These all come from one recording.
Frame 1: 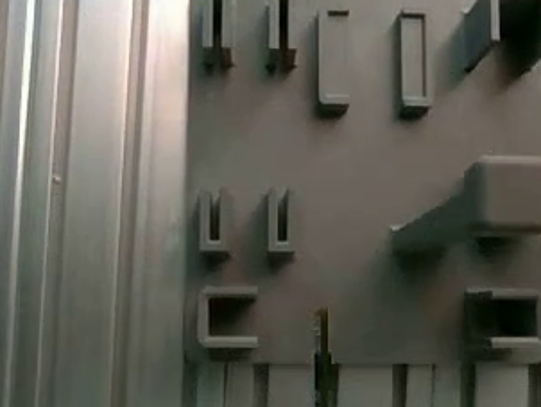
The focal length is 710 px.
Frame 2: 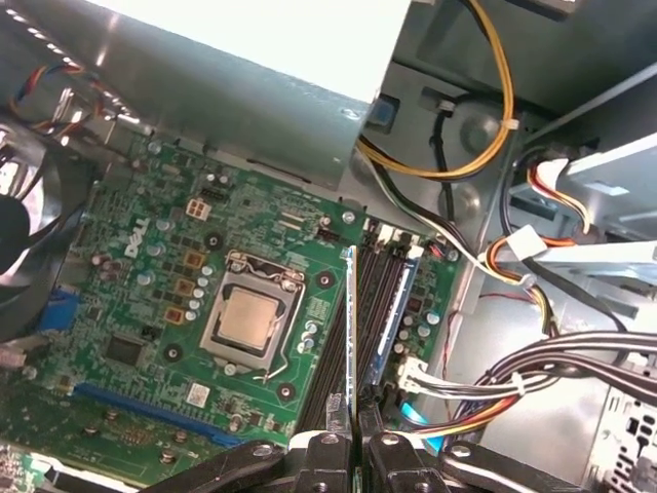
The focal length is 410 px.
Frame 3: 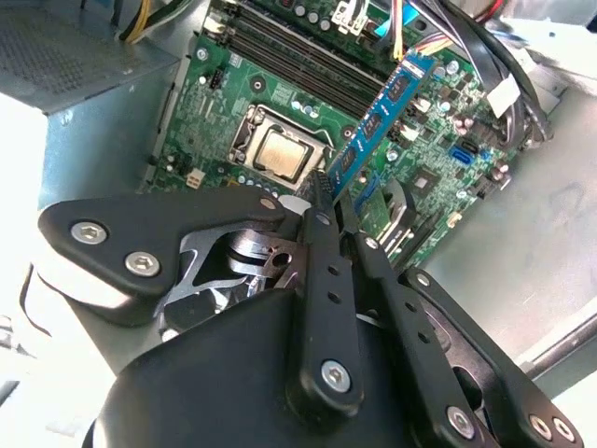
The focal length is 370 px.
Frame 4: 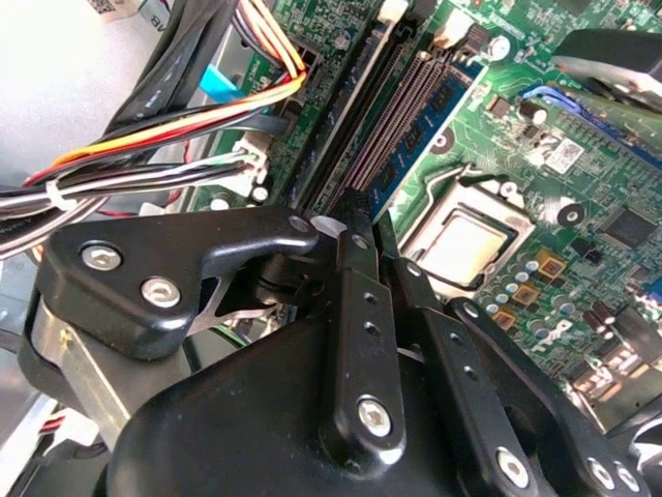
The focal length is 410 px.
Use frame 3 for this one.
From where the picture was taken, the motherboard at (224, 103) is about 27.5 cm away.
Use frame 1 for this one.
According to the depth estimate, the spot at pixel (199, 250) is 39.6 cm from the camera.
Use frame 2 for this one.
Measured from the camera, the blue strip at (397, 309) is 23.7 cm away.
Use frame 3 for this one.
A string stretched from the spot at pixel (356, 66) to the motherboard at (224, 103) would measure 10.0 cm.
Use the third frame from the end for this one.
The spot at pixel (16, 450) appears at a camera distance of 18.1 cm.
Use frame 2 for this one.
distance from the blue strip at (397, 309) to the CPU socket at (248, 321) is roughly 9.2 cm
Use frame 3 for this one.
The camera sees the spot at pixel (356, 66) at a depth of 24.6 cm.
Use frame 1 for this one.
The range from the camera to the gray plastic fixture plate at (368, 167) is 40.9 cm.
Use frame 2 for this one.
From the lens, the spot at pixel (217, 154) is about 27.3 cm away.
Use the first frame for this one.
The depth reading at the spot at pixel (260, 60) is 41.8 cm.
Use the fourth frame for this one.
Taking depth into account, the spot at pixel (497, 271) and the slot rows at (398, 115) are 9.3 cm apart.
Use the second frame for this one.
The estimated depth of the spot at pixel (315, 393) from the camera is 25.6 cm.
